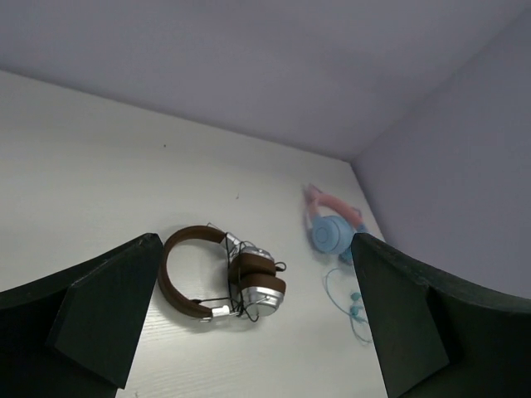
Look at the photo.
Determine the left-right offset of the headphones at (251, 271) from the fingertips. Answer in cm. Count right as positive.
-2

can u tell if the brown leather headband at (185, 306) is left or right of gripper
left

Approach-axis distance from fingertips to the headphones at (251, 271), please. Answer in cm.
16

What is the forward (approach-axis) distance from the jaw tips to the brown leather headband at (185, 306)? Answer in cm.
9

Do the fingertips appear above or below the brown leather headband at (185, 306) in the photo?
above

